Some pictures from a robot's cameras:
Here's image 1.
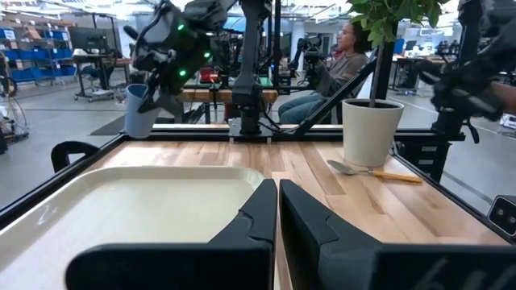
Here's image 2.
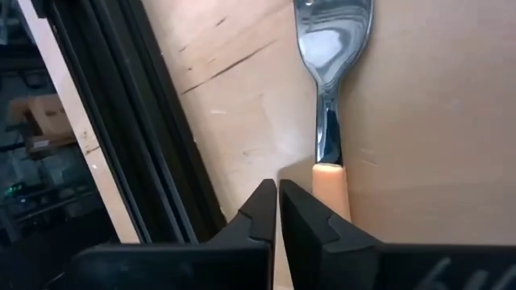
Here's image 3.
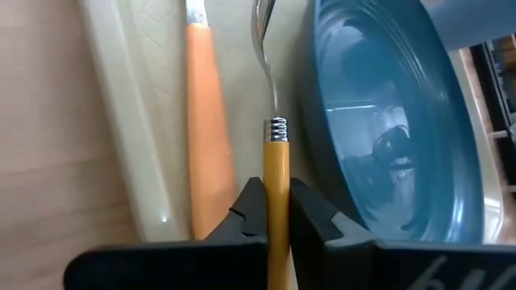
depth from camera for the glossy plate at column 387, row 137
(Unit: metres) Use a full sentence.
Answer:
The glossy plate at column 387, row 137 lies at roughly 0.22 metres from the camera.
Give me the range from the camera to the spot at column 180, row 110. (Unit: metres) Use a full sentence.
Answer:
The distance between the camera and the spot at column 180, row 110 comes out to 0.11 metres.
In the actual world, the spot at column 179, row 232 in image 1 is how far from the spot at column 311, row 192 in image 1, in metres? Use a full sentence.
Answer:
The distance from the spot at column 179, row 232 in image 1 to the spot at column 311, row 192 in image 1 is 0.25 metres.
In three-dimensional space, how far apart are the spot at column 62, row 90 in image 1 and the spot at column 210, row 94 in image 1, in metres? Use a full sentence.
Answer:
The direct distance between the spot at column 62, row 90 in image 1 and the spot at column 210, row 94 in image 1 works out to 5.41 metres.
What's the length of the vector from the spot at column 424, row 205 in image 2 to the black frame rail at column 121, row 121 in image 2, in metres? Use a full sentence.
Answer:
Taking depth into account, the spot at column 424, row 205 in image 2 and the black frame rail at column 121, row 121 in image 2 are 0.16 metres apart.
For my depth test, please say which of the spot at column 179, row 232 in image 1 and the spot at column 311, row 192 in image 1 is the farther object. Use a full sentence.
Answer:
In terms of distance to the camera, between the spot at column 179, row 232 in image 1 and the spot at column 311, row 192 in image 1 the larger belongs to the spot at column 311, row 192 in image 1.
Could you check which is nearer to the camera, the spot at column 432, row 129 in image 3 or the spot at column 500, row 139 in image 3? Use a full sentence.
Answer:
Of the spot at column 432, row 129 in image 3 and the spot at column 500, row 139 in image 3, the camera is closer to the spot at column 432, row 129 in image 3.
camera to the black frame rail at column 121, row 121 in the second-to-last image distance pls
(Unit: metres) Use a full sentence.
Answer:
Judging by eye, the black frame rail at column 121, row 121 in the second-to-last image is 0.16 metres from the camera.
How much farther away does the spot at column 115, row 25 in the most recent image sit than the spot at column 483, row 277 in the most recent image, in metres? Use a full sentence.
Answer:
Compared with the spot at column 483, row 277 in the most recent image, the spot at column 115, row 25 in the most recent image is farther from the lens by 0.06 metres.
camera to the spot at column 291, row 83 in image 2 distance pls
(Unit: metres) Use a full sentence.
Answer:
Judging by eye, the spot at column 291, row 83 in image 2 is 0.09 metres from the camera.
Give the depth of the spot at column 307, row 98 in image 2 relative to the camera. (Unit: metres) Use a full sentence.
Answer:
Looking through the camera, the spot at column 307, row 98 in image 2 is about 0.09 metres away.
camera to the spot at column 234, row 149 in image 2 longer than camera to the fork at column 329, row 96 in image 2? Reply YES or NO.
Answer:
YES
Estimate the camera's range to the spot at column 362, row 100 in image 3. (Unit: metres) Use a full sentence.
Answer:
Measured from the camera, the spot at column 362, row 100 in image 3 is 0.21 metres away.
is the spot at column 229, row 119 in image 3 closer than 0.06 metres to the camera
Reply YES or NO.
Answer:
NO
